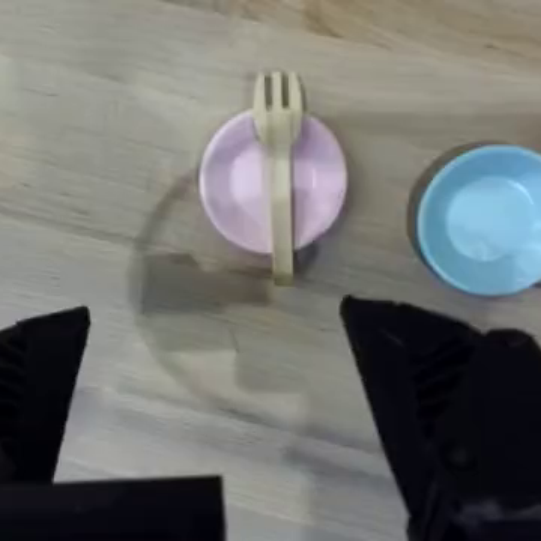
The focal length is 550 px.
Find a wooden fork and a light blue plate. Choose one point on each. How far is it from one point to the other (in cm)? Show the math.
Wooden fork: at (278, 166), depth ≈ 29.8 cm
Light blue plate: at (495, 218), depth ≈ 29.3 cm
Gap in the image plane ≈ 11.8 cm
Depth gap = 29.8 - 29.3 = 0.5 cm
Distance = √(gap in the image plane² + depth gap²) = √(11.8² + 0.5²) = 11.8 cm
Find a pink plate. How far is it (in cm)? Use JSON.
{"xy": [235, 190], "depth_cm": 30.5}
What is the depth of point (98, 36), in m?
0.303
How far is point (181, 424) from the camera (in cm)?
33.8
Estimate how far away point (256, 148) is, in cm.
29.9
